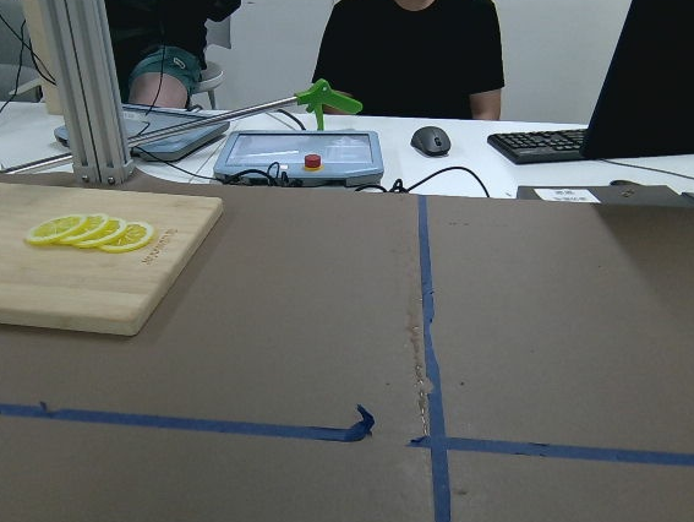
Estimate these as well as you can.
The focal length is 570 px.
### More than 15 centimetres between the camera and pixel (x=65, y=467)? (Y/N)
Y

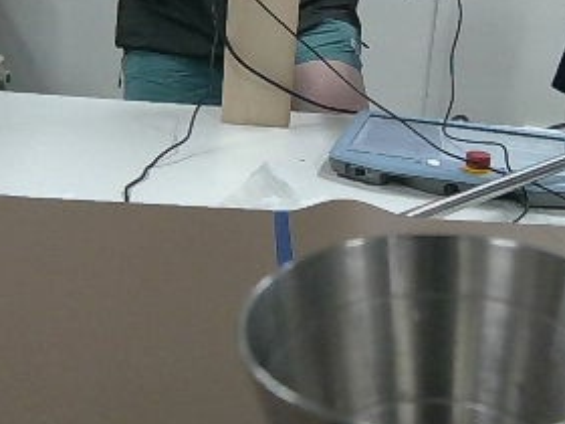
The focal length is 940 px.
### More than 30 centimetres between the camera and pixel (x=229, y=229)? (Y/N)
Y

